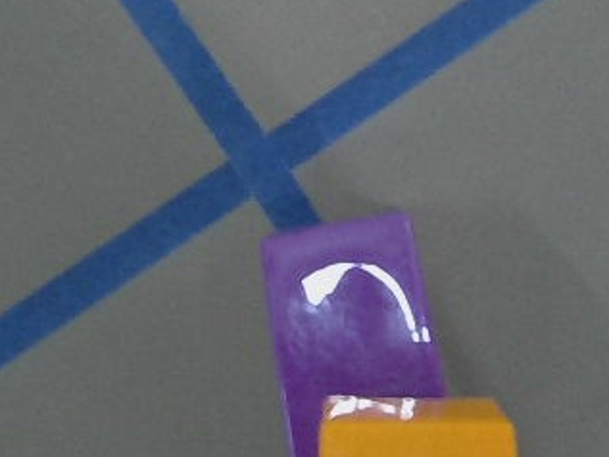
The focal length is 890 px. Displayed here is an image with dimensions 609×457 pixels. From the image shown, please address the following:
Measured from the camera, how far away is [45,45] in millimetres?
203

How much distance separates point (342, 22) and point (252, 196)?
0.04m

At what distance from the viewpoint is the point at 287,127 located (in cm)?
20.0

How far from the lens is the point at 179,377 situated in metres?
0.20

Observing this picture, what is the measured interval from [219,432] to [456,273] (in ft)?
0.21

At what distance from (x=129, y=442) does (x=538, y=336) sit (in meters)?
0.09

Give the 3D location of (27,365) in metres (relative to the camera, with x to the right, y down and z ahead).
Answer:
(-0.062, 0.031, 0.207)

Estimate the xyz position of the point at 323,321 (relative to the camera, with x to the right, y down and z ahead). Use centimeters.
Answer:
(0.4, 1.8, 17.3)

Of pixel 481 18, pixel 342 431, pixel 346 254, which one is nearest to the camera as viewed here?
pixel 342 431

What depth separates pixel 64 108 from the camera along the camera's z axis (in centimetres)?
20.3

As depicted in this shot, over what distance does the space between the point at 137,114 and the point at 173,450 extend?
0.08 metres

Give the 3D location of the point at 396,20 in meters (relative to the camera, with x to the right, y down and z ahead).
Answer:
(0.021, -0.047, 0.197)

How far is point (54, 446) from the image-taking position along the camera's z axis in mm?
207

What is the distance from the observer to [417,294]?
172 millimetres

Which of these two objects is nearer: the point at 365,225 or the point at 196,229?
the point at 365,225

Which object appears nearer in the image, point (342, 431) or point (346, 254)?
point (342, 431)

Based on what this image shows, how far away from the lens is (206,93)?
201 millimetres

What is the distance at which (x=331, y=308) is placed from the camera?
0.567ft

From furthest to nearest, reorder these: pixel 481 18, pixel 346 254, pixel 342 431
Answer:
1. pixel 481 18
2. pixel 346 254
3. pixel 342 431

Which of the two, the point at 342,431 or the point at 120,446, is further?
the point at 120,446

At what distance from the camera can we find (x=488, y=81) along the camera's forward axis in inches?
7.70

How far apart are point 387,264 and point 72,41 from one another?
0.09 metres

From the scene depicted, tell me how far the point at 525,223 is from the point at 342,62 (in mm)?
54
